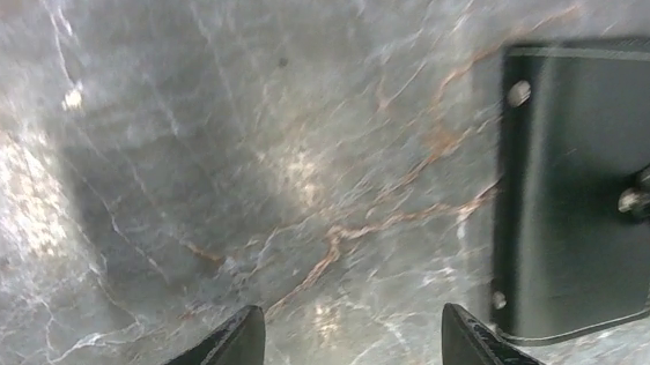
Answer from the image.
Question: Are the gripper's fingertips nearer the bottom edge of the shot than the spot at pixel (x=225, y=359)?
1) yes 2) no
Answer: 2)

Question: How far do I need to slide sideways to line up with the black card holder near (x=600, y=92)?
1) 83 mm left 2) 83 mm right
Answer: 2)

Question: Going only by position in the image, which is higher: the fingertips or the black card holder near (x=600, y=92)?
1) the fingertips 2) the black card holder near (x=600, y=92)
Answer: 2)

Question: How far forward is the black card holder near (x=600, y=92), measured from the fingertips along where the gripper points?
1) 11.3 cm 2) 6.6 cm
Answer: 2)

